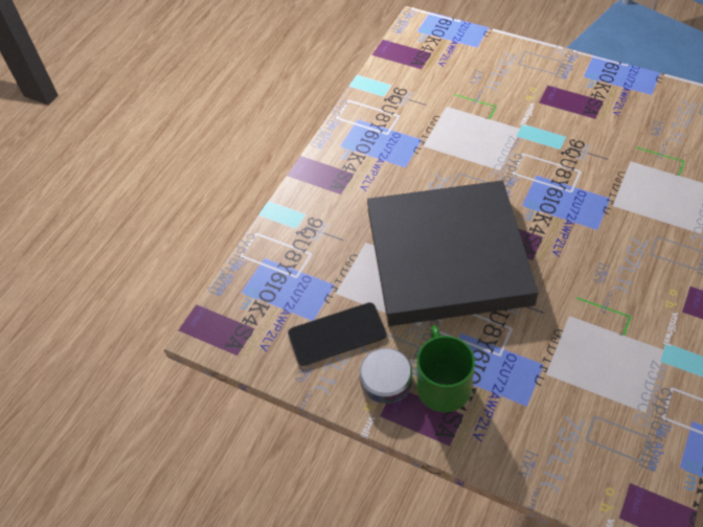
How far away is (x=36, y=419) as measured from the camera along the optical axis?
2.235 metres

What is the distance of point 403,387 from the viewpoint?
1.246 metres

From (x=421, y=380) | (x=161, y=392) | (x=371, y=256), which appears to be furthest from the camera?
(x=161, y=392)

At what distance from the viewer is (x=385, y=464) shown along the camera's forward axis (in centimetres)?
209.2

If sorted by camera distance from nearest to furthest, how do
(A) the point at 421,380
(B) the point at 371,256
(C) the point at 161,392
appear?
(A) the point at 421,380
(B) the point at 371,256
(C) the point at 161,392

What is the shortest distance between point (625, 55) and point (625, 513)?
151.7cm

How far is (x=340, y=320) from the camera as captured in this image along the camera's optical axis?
4.440ft

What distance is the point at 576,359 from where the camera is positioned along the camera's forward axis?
1.291m

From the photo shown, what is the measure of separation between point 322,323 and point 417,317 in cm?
16.0

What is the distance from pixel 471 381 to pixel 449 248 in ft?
0.876

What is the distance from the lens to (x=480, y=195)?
1449 millimetres

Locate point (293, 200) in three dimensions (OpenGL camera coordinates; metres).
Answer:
(-0.110, 0.120, -1.524)

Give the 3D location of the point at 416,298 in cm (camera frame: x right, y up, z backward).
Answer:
(10.9, -5.8, -132.9)

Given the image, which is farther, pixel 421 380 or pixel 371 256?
pixel 371 256

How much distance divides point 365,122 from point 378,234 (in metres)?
0.322

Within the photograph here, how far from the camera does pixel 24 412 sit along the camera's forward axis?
2250 mm

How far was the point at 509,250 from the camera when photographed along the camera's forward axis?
4.506 ft

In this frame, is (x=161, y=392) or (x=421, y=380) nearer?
(x=421, y=380)

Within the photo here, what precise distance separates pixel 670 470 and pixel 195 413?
137.8 centimetres

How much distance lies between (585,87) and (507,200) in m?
0.386

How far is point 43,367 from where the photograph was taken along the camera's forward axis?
232.9 cm

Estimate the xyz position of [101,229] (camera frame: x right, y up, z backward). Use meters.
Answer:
(-0.806, 0.110, -2.612)
